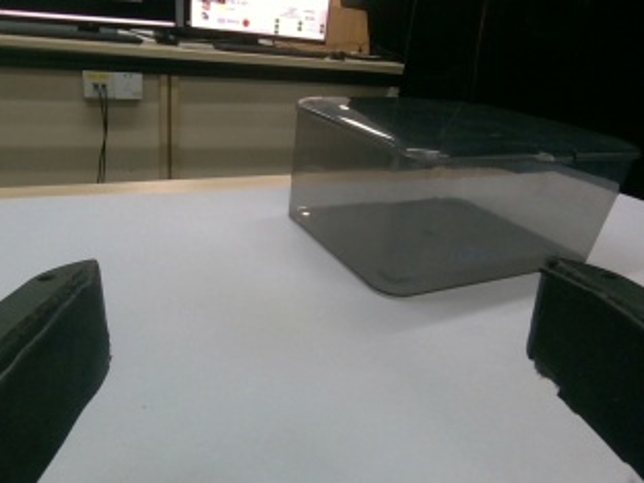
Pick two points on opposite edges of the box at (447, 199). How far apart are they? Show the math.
Actual size ~ 25.2 cm
Edges: (292, 189), (607, 210)
Apparent size = sqrt((607 - 292)**2 + (210 - 189)**2) = 316 px
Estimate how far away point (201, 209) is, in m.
0.41
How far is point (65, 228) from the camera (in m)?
0.35
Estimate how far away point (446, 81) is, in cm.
146.0
